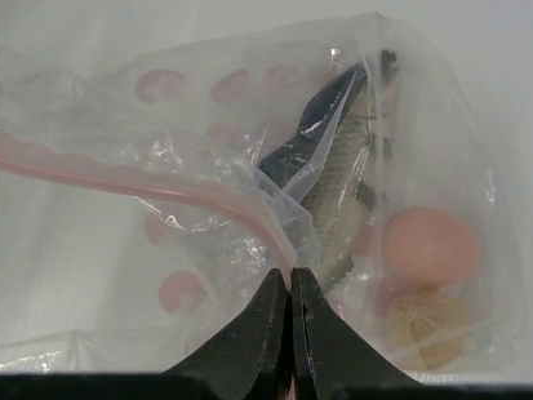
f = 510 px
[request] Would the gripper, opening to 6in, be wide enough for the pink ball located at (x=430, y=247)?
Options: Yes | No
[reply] Yes
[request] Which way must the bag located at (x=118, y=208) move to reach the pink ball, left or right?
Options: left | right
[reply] right
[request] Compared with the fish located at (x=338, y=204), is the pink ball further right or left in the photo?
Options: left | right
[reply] right
